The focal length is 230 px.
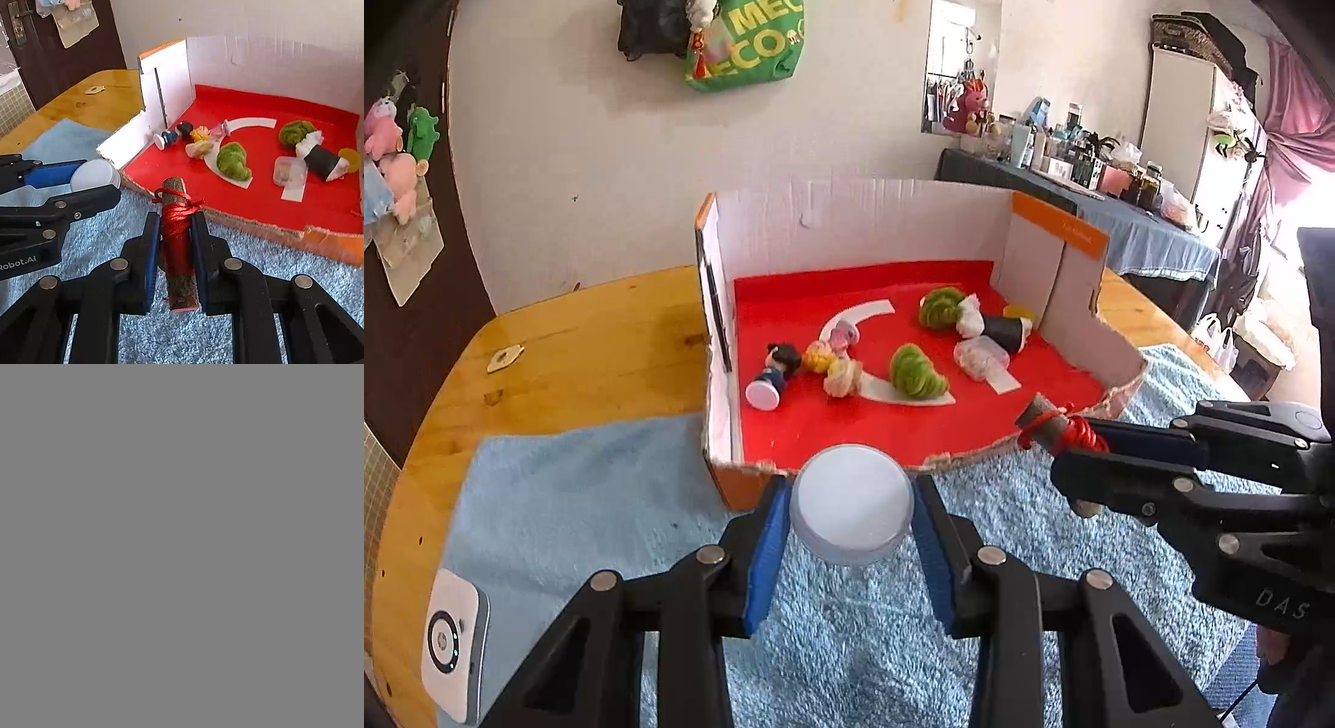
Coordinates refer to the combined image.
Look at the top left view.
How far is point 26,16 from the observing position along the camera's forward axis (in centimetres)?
77.5

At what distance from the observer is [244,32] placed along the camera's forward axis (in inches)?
41.40

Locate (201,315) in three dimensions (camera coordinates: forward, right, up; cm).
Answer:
(15.1, 1.5, -10.0)

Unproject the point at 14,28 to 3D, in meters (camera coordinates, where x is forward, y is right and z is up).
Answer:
(0.755, -0.865, 0.768)

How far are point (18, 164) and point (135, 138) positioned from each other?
15.1cm

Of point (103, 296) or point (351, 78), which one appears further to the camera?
point (351, 78)

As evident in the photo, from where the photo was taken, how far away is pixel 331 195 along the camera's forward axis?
0.194m

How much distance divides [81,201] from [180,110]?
0.244 m

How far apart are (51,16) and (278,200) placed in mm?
1446

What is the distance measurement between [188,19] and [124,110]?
44.14 inches

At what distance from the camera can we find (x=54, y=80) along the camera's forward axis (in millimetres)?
1115

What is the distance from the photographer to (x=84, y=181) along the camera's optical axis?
0.537 ft

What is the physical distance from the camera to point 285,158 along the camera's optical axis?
0.223 meters

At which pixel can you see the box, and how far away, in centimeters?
[344, 251], 13.2 centimeters

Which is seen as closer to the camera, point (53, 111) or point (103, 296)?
point (103, 296)

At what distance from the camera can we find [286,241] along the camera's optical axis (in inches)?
6.76

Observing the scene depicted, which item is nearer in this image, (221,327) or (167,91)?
(221,327)

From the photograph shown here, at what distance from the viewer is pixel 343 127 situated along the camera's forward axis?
25.6 centimetres
